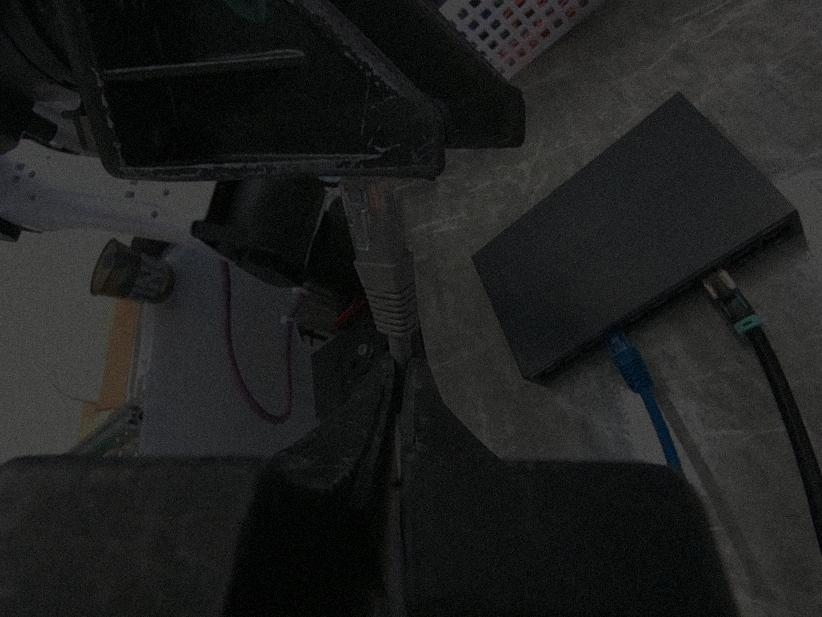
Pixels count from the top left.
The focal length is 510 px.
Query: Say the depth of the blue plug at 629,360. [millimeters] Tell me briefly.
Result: Somewhere near 267 mm.
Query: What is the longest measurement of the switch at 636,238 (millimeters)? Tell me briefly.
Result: Somewhere around 157 mm.
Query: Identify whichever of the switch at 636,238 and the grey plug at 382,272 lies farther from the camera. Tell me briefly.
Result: the switch
